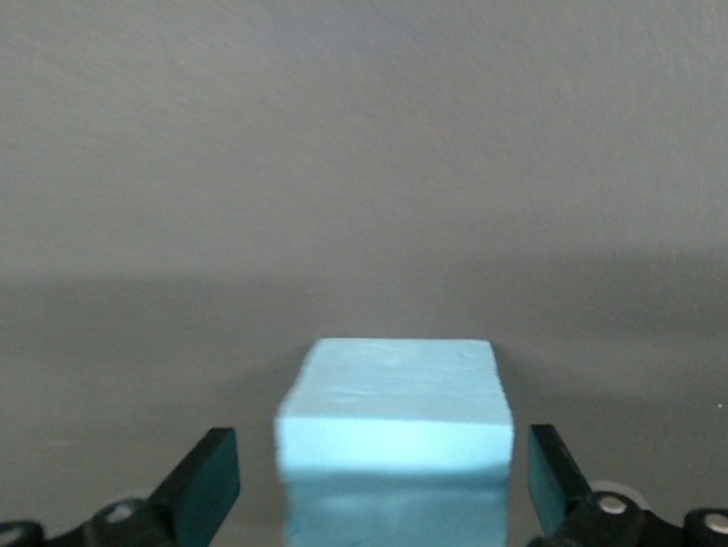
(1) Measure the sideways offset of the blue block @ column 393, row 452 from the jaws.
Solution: Right by 0.4 centimeters.
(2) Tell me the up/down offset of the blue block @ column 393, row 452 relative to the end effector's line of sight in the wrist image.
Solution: Up by 1.5 centimeters.
